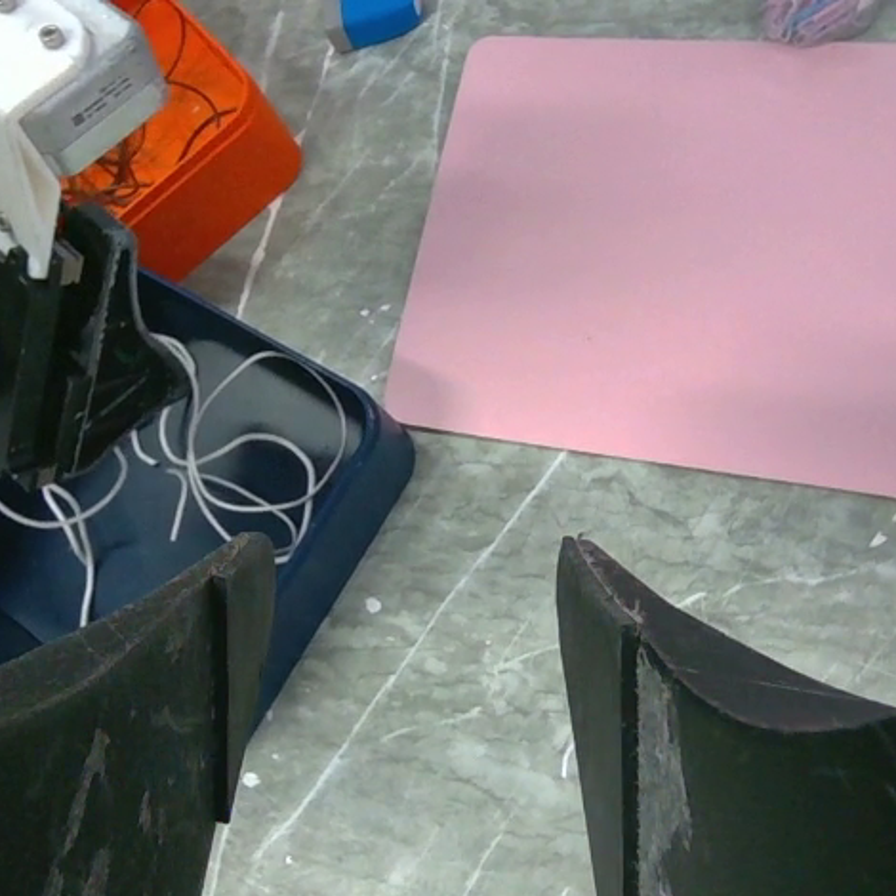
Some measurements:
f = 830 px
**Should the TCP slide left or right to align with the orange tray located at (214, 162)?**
Left for the orange tray located at (214, 162).

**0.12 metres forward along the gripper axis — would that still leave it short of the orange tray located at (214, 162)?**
yes

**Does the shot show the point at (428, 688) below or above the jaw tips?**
In the shot, the point at (428, 688) is below the jaw tips.

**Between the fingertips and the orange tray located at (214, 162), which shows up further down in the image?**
The fingertips are further down in the image.

